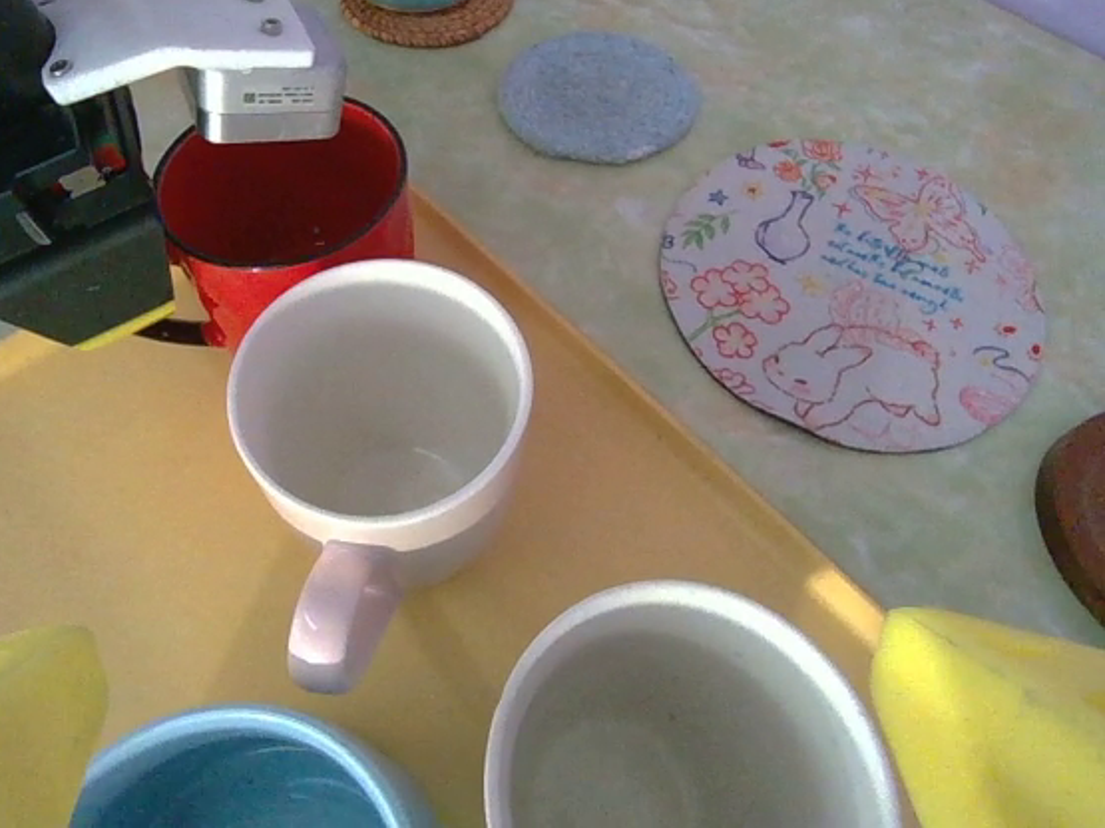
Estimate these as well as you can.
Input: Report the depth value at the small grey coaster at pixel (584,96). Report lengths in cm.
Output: 42.1 centimetres
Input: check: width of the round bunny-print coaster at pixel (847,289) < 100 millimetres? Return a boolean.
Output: False
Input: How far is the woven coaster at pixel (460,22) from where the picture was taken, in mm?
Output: 457 millimetres
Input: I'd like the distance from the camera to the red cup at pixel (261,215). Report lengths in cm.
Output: 31.7 centimetres
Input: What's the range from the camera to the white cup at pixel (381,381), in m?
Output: 0.265 metres
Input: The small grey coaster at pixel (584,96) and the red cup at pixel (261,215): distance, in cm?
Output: 19.8 centimetres
